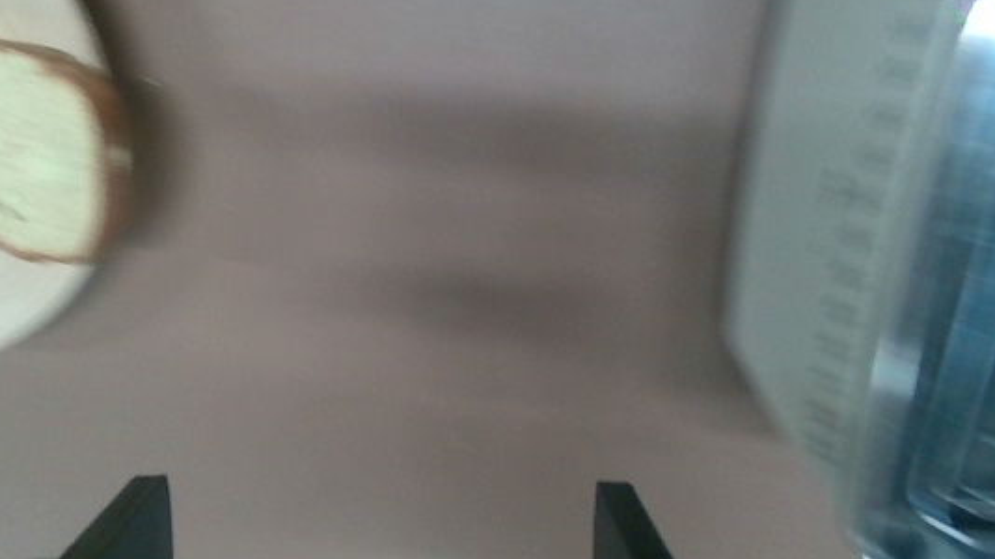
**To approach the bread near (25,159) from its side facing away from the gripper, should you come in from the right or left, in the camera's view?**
left

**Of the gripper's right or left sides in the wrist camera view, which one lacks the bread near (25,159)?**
right

